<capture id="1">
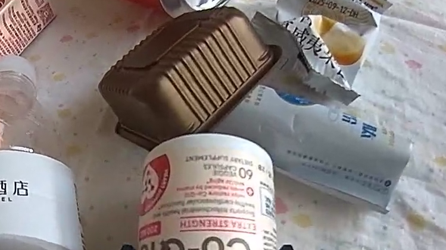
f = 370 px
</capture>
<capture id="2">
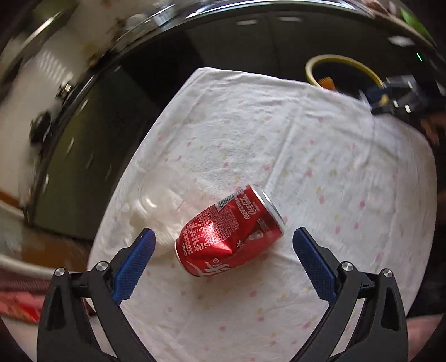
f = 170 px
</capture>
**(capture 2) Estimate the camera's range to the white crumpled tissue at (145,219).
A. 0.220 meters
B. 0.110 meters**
A

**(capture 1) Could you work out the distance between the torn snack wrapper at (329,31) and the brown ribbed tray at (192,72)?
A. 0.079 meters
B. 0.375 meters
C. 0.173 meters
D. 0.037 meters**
A

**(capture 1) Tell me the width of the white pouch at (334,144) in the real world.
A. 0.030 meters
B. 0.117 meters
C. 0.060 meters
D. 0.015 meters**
A

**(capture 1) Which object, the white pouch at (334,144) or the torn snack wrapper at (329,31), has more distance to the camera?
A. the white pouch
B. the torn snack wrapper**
B

